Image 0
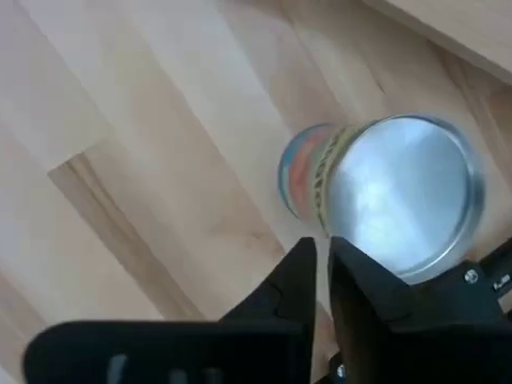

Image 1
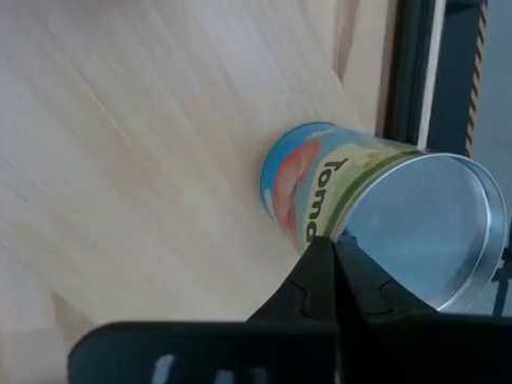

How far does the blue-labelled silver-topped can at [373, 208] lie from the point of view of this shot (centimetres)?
Measured from the camera, the blue-labelled silver-topped can at [373, 208] is 11.7 cm away.
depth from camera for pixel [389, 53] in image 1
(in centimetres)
Looking through the camera, pixel [389, 53] in image 1 is about 24.1 cm away.
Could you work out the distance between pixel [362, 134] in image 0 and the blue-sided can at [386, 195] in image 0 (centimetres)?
The segment joining pixel [362, 134] in image 0 and the blue-sided can at [386, 195] in image 0 has a length of 2.2 cm.
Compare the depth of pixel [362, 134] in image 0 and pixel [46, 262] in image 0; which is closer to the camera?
Of pixel [46, 262] in image 0 and pixel [362, 134] in image 0, the one nearer the lens is pixel [362, 134] in image 0.
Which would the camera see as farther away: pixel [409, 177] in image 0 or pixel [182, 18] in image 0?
Ranking pixel [409, 177] in image 0 and pixel [182, 18] in image 0 by depth, the farther comes out as pixel [182, 18] in image 0.
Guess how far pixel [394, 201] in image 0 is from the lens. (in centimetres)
The distance between the lens and pixel [394, 201] in image 0 is 11.2 cm.
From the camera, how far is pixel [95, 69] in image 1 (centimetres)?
Pixel [95, 69] in image 1 sits 16.2 cm from the camera.
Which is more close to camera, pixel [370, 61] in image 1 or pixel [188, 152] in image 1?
Comparing how far pixel [370, 61] in image 1 and pixel [188, 152] in image 1 are from the camera, the nearer is pixel [188, 152] in image 1.
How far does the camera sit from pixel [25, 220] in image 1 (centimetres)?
The range from the camera to pixel [25, 220] in image 1 is 16.7 cm.
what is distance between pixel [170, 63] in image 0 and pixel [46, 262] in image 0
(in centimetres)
As the crow flies, pixel [170, 63] in image 0 to pixel [46, 262] in image 0 is 13.0 cm.
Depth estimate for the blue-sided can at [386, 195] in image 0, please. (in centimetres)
The blue-sided can at [386, 195] in image 0 has a depth from the camera of 11.2 cm.
